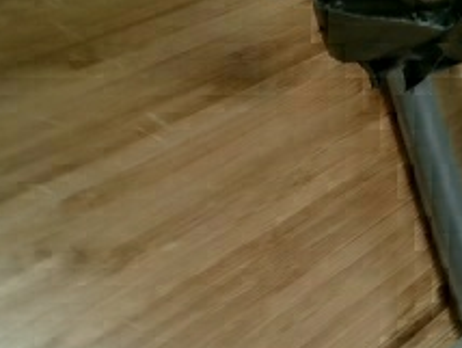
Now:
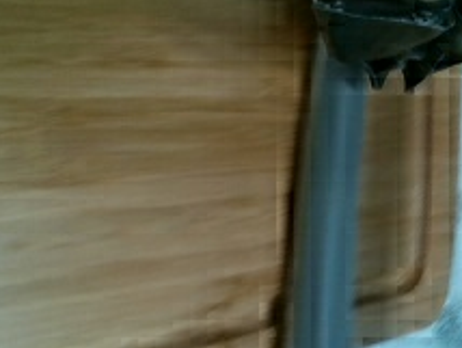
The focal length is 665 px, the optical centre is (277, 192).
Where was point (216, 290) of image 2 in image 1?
[404, 300]
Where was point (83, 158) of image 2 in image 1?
[299, 259]
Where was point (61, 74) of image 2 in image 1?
[266, 215]
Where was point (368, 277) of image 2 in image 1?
out of view
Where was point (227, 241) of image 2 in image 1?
[397, 265]
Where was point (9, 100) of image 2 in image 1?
[248, 246]
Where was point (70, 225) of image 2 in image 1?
[309, 302]
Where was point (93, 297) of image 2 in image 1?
[339, 338]
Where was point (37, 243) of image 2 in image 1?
[298, 321]
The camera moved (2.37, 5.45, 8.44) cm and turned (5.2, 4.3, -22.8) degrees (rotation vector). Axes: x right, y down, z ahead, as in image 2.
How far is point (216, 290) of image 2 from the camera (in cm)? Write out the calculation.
In image 1: (404, 300)
Lens distortion: small
With the camera's turn undone = (404, 300) rotated by (-5.2, -4.3, 22.8) degrees = (292, 392)
Disparity in y = 392 − 290 = 102 px
Pixels from centre = 392 − 192 = 200 px
Depth = (focal length × move down − pixels from centre × move ahead) ÷ disparity = (665 × 5.45 − 200 × 8.44) ÷ 102 = (3624.25 − 1688) ÷ 102 = 1936.25 ÷ 102 = 19.0 cm
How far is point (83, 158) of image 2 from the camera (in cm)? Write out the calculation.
In image 1: (299, 259)
Lens distortion: small
With the camera's turn undone = (299, 259) rotated by (-5.2, -4.3, 22.8) degrees = (210, 313)
Disparity in y = 313 − 158 = 155 px
Pixels from centre = 313 − 192 = 121 px
Depth = (focal length × move down − pixels from centre × move ahead) ÷ disparity = (665 × 5.45 − 121 × 8.44) ÷ 155 = (3624.25 − 1021.24) ÷ 155 = 2603.01 ÷ 155 = 16.8 cm
